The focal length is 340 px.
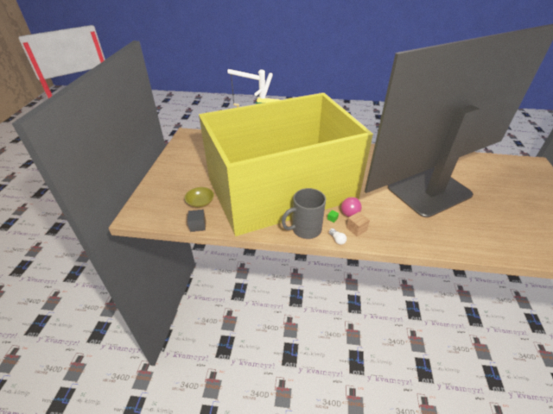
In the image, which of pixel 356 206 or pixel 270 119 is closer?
pixel 356 206

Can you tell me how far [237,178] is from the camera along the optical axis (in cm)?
77.3

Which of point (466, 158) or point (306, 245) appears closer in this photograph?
point (306, 245)

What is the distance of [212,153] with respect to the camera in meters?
0.873

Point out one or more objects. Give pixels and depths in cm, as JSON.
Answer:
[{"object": "monitor", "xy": [448, 111], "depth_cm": 82.0}, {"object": "bowl", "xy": [199, 197], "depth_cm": 100.1}, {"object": "mug", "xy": [307, 217], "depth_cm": 83.2}, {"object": "cube", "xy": [358, 224], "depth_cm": 86.8}]

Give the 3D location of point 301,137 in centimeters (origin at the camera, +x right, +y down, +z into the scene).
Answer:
(7.9, -22.2, 109.1)

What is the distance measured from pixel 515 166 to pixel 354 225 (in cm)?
69.1

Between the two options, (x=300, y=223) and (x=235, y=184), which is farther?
(x=300, y=223)

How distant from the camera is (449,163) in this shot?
3.028 ft

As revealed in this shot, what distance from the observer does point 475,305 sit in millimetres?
1686

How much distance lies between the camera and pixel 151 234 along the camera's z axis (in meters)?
0.910

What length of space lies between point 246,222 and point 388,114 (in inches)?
16.72

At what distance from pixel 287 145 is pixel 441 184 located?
0.476 m

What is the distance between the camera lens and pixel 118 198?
109.1 cm

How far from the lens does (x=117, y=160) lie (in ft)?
3.499

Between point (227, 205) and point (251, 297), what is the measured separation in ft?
3.195

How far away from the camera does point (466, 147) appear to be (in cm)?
96.9

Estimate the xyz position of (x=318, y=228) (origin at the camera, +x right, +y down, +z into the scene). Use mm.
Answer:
(107, 57, 870)
